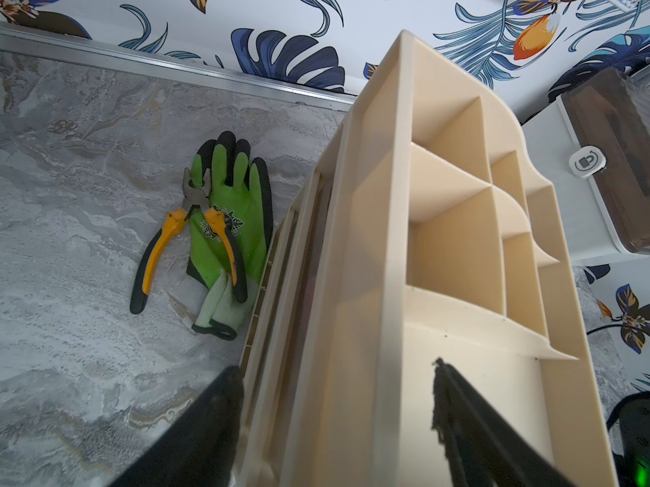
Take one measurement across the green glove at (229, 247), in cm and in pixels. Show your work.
True span ≈ 24.0 cm
Edges: (227, 339), (233, 134)
Span in pixels = √((233 − 227)² + (339 − 134)²) = 205 px
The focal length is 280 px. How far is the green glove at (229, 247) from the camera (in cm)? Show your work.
Distance from the camera = focal length × true span / span in pixels = 280 × 24.0 / 205 = 32.8 cm
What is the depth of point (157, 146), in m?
0.345
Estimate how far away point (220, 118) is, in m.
0.392
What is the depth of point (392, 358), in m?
0.076
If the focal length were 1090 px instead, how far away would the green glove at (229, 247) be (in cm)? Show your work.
Distance from the camera = focal length × true span / span in pixels = 1090 × 24.0 / 205 = 127.6 cm
